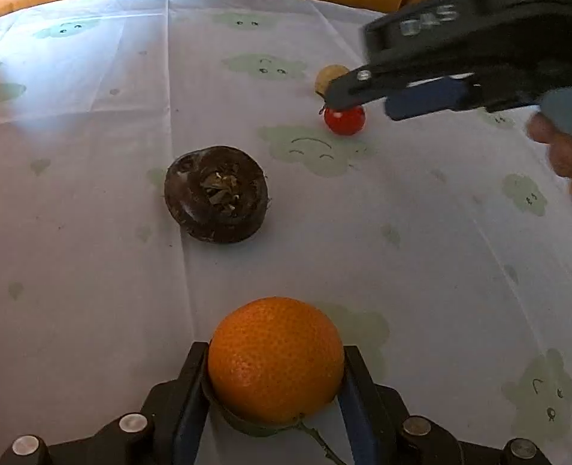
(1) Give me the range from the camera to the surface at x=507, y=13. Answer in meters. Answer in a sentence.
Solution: It's about 0.080 metres away.
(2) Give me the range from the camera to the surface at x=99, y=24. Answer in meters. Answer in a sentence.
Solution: It's about 0.259 metres away.
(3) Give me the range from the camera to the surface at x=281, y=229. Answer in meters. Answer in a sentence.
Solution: It's about 0.165 metres away.
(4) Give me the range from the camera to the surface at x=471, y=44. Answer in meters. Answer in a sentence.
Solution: It's about 0.097 metres away.
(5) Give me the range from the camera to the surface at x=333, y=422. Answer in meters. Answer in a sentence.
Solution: It's about 0.116 metres away.
